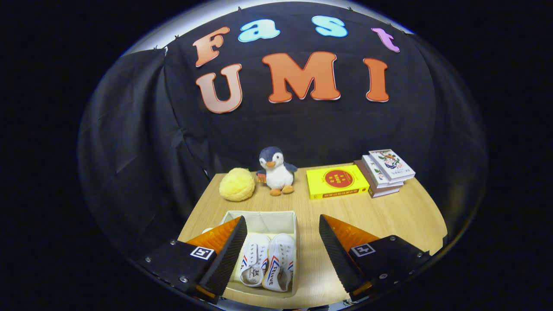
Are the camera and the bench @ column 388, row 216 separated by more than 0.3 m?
Yes
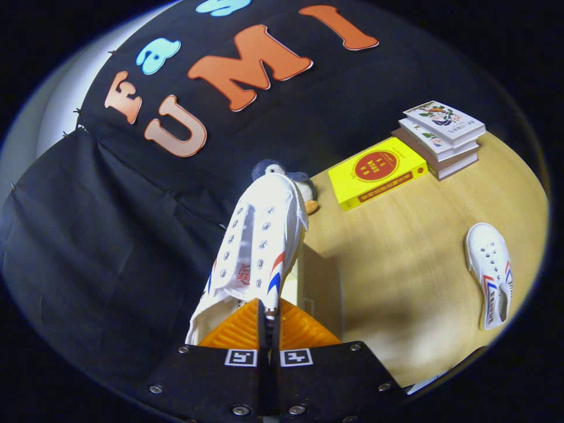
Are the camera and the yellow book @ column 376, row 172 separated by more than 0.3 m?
Yes
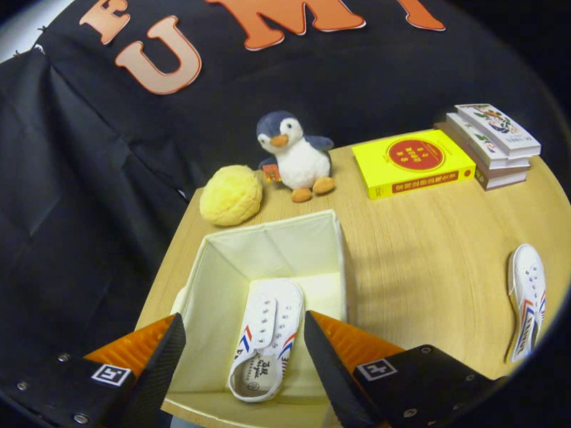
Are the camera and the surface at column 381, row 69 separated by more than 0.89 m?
No
